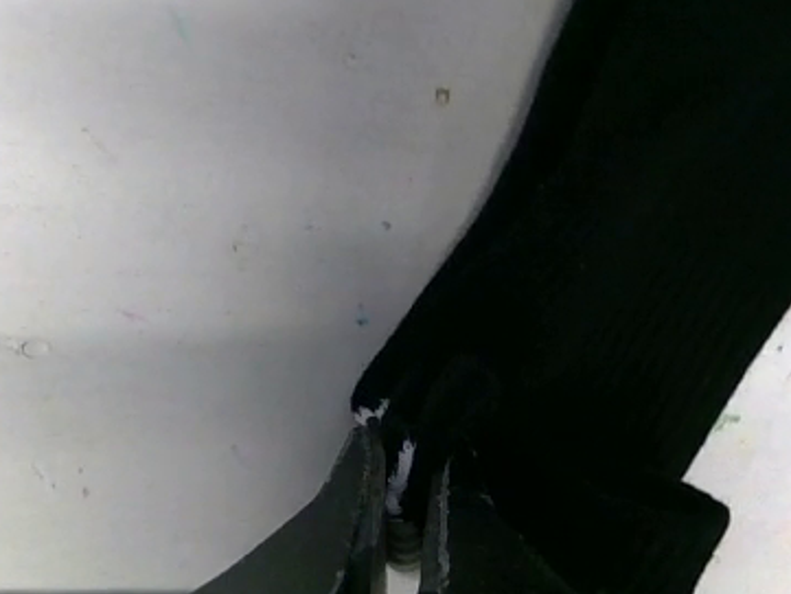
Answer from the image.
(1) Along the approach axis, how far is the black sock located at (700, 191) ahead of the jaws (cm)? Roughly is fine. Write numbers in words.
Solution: Five centimetres
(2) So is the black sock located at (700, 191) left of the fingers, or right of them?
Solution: Right
